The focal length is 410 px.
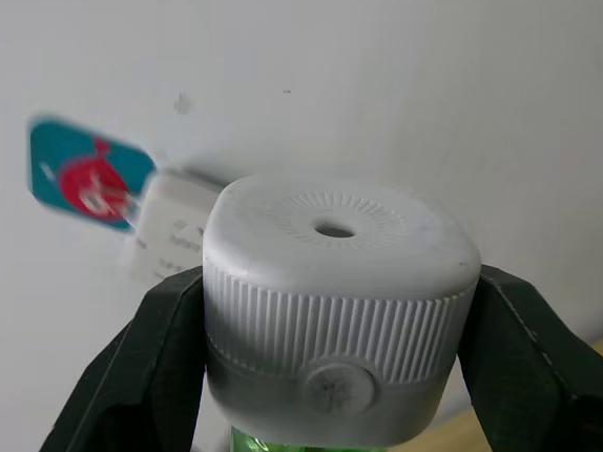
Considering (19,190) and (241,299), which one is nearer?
(241,299)

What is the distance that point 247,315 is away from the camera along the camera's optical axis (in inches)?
2.82

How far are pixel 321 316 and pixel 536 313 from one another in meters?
0.037

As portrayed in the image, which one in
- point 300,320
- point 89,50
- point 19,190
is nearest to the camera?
point 300,320

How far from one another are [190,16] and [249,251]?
16.4 centimetres

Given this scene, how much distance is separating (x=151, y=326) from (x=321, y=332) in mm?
29

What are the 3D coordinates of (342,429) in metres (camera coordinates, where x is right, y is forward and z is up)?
(0.008, 0.078, -0.039)

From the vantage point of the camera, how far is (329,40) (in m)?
0.196

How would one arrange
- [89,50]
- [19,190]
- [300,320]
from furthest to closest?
[19,190]
[89,50]
[300,320]

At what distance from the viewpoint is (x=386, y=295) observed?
0.226 ft

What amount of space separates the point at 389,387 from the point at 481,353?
0.82 inches

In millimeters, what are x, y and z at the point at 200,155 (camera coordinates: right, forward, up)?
(-59, 239, 41)

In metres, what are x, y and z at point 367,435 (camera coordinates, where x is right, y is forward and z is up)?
(0.013, 0.080, -0.041)

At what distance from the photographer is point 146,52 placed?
203 mm

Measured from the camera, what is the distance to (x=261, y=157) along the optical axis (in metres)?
0.239

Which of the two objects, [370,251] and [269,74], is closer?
[370,251]

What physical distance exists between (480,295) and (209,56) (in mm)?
176

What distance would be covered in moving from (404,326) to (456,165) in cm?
18.7

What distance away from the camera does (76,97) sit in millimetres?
219

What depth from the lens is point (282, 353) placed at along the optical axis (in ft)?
0.238

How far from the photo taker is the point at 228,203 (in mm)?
93

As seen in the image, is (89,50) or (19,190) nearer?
(89,50)

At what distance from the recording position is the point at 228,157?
9.43 inches
